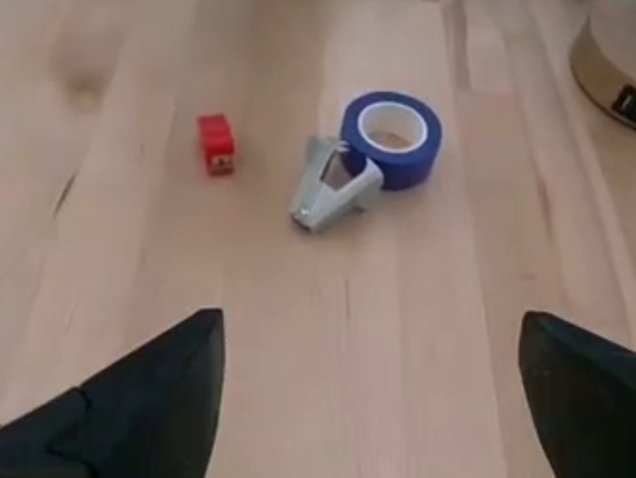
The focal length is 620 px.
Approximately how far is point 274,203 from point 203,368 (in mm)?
276

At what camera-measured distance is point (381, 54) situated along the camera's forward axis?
1.486 feet

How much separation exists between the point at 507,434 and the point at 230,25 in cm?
33.6

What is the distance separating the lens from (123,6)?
45.9 centimetres

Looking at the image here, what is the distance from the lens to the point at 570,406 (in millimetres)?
89

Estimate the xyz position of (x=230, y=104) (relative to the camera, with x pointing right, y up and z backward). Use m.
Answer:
(-0.058, 0.089, -0.409)

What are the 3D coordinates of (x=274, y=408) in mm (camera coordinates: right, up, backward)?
(-21, -79, -292)

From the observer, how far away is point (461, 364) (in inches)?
12.36

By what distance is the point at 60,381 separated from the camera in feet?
0.95

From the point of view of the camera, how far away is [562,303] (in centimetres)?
34.1

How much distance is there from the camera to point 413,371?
31.0 centimetres

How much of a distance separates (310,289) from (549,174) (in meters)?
0.18

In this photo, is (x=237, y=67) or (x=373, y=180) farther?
(x=237, y=67)

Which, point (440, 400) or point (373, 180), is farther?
point (373, 180)

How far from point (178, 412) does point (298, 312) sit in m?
0.24

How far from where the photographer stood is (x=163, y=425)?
76mm

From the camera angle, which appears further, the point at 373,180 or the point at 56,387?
the point at 373,180

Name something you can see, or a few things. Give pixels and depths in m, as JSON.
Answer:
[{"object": "blue tape", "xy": [392, 138], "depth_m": 0.377}, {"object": "grey staple remover", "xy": [329, 190], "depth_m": 0.352}]
